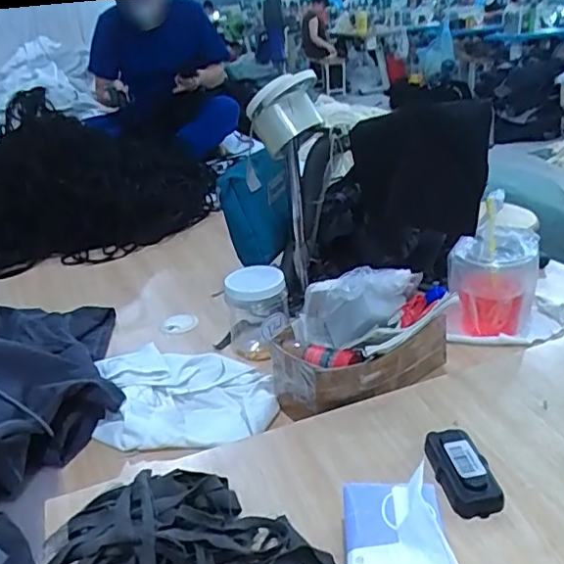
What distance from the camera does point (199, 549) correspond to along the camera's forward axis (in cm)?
51.7

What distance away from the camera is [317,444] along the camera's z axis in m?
0.68

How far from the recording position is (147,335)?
103.0 cm

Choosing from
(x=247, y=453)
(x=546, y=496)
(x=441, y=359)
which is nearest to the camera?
(x=546, y=496)

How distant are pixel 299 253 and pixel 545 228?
1.60 meters

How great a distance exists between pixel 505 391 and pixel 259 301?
0.37 meters

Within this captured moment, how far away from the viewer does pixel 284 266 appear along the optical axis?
1.05 meters

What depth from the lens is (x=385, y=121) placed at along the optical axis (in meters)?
0.88

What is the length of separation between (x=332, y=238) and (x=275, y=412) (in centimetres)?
38.0

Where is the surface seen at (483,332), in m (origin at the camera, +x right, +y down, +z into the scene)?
(0.308, 0.077, 0.891)

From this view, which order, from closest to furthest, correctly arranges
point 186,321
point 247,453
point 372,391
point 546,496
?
1. point 546,496
2. point 247,453
3. point 372,391
4. point 186,321

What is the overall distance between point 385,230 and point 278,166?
0.22 m

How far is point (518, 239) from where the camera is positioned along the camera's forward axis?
2.782 feet

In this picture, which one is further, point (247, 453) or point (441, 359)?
point (441, 359)

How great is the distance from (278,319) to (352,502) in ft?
1.33

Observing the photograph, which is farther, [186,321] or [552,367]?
[186,321]

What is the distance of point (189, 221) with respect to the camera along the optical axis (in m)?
1.45

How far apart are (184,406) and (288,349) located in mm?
167

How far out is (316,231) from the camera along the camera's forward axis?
3.404ft

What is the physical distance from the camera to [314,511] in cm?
59.7

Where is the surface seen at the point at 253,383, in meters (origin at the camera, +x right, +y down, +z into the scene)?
(-0.040, 0.142, 0.819)

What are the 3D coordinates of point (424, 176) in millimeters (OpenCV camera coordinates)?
(228, -169, 940)

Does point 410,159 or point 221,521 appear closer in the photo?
point 221,521
